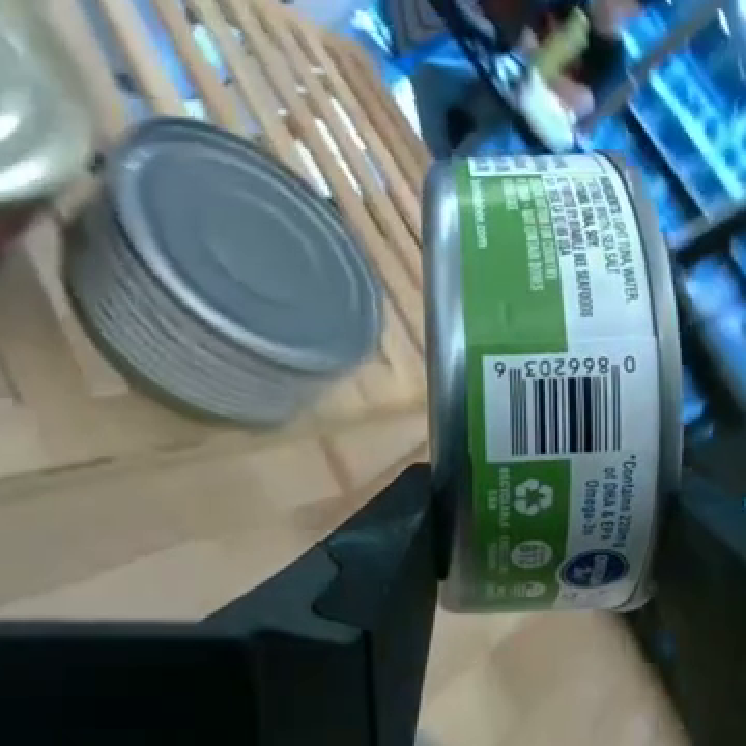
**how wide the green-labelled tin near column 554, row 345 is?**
roughly 3.4 cm

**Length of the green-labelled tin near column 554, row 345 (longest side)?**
roughly 6.9 cm

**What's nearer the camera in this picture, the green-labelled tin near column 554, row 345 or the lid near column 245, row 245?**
the green-labelled tin

